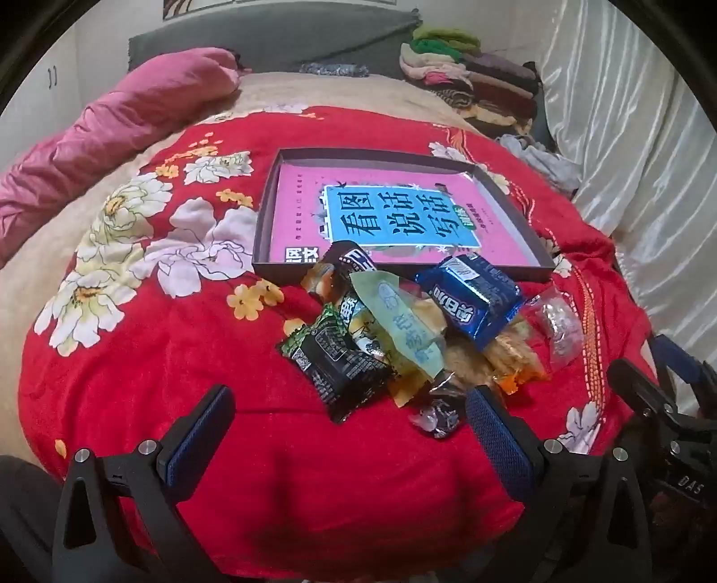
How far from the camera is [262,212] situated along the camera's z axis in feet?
0.782

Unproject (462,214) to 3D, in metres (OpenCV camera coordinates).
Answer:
(0.138, -0.117, 0.317)

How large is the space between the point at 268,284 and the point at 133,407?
0.474ft

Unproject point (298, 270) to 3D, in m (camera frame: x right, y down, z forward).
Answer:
(-0.041, -0.027, 0.202)

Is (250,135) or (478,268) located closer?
(478,268)

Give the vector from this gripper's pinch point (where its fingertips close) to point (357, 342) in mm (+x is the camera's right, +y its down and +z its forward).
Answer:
(3, -12, 51)

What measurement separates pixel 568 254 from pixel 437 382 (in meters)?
0.330

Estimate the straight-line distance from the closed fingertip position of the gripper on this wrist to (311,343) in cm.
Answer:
5.1

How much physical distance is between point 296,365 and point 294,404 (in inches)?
1.09

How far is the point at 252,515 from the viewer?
12.2cm

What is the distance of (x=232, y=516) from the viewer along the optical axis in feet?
0.389

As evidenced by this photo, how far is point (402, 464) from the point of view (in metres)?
0.153

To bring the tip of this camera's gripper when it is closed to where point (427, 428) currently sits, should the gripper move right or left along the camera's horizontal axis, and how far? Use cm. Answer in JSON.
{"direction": "right", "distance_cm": 4.9}

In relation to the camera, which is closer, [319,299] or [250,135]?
[319,299]

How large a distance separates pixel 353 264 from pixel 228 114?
2.081ft

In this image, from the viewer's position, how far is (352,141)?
1.396 ft

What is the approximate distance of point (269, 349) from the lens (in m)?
0.185

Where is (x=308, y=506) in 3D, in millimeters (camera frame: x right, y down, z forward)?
(-26, 118, 132)

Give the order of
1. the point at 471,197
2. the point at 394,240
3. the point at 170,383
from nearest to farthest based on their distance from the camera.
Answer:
the point at 170,383 → the point at 394,240 → the point at 471,197

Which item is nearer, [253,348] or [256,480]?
[256,480]

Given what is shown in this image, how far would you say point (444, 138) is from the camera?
1.720 feet

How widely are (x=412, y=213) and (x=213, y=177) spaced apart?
24.4cm

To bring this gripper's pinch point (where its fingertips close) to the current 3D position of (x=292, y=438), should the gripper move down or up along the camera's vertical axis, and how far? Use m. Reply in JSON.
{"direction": "down", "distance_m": 0.046}

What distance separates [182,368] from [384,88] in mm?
1364

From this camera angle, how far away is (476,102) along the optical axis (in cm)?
122.8

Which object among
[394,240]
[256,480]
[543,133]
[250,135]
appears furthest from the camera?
[543,133]

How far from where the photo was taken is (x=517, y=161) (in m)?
0.512
